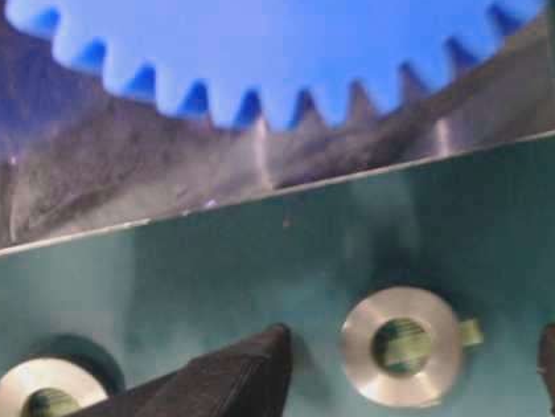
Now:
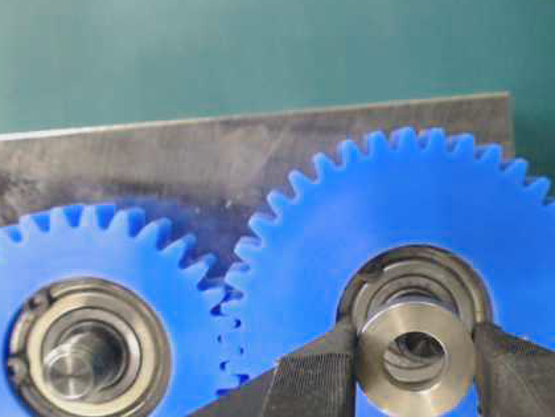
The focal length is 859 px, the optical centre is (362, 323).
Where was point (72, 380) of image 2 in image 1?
out of view
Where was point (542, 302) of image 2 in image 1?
out of view
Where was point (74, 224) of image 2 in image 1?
out of view
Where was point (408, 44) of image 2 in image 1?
out of view
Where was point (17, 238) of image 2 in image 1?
out of view
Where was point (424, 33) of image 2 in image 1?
out of view
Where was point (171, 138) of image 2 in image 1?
out of view
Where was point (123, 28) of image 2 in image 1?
out of view
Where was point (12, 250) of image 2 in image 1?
out of view
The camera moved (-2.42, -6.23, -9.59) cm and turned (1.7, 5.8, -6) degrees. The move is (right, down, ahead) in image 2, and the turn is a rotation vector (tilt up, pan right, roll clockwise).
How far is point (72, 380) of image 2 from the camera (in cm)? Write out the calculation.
In image 1: out of view, so can't triangulate
Depth by eye ≈ 16.2 cm
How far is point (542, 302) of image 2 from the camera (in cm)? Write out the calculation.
In image 1: out of view, so can't triangulate
Depth by eye ≈ 18.1 cm
